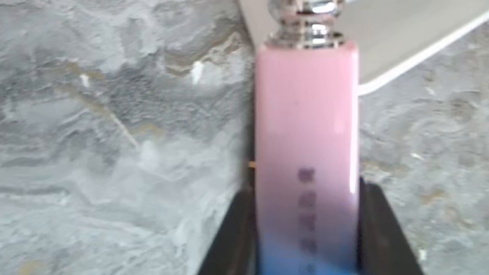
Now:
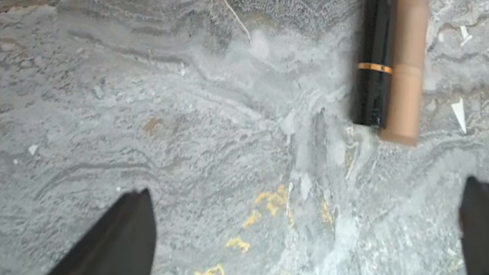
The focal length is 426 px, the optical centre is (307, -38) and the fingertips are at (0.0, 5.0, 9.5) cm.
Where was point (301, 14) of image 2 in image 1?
[192, 117]
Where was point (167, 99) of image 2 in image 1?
[45, 235]
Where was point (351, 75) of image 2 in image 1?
[242, 172]
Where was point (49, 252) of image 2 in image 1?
out of view
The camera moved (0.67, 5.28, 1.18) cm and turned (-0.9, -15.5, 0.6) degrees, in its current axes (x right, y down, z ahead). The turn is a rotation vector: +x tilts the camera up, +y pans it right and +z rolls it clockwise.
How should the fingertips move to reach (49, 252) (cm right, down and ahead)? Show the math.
In image 1: out of view, so can't triangulate
Depth ≈ 18.3 cm
Right of the camera ≈ -11.1 cm
Down from the camera ≈ 11.7 cm
From the fingertips = (right, down, depth) - fingertips = (-11.1, 11.7, 18.3) - (0.0, 5.0, 9.5) = (-11.1, 6.7, 8.8) cm
Is that point where the fingertips would close? no
